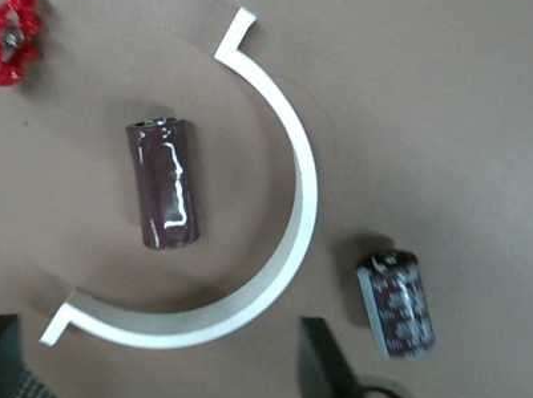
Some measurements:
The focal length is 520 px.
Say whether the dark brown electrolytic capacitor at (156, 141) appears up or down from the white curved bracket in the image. up
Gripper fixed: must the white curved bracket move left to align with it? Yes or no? yes
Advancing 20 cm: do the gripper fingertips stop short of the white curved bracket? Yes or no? no
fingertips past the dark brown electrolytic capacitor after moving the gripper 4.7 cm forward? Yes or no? no
